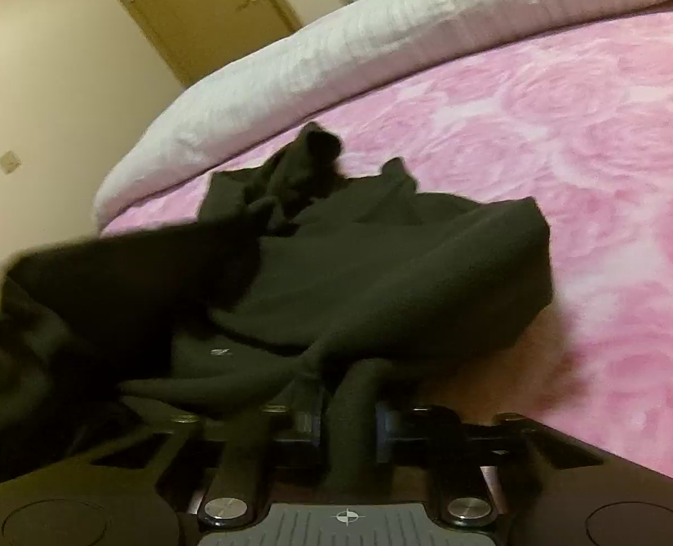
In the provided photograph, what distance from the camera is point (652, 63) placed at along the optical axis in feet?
0.758

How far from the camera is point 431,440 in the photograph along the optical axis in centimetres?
8.2

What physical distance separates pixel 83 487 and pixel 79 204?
1.925m

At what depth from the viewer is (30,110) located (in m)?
1.374

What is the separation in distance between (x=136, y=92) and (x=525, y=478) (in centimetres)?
231.4

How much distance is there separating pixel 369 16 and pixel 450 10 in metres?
0.117

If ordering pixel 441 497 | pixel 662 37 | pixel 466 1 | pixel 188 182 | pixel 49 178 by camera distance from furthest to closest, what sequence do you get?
pixel 49 178 > pixel 188 182 > pixel 466 1 > pixel 662 37 > pixel 441 497

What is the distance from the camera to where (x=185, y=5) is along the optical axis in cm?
165.4

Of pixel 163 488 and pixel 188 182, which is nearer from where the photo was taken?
pixel 163 488

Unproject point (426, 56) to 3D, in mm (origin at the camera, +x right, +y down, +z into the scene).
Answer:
(116, -289, 484)

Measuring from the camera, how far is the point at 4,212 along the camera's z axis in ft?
4.250

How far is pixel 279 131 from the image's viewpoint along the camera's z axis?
0.670 m

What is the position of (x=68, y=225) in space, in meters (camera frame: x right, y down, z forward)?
(-1.187, -0.222, 1.535)

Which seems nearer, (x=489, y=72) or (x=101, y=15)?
(x=489, y=72)

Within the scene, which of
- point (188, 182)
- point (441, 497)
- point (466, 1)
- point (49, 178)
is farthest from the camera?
point (49, 178)

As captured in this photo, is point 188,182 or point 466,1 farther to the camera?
point 188,182

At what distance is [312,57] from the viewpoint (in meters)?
0.556

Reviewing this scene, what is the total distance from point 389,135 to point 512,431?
342mm

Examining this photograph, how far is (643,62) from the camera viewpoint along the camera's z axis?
23.9cm

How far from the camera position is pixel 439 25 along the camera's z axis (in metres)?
0.444

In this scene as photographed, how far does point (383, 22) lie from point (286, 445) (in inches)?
21.62

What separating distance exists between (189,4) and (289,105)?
1.638 metres

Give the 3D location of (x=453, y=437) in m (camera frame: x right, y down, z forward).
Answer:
(0.025, 0.036, 0.081)
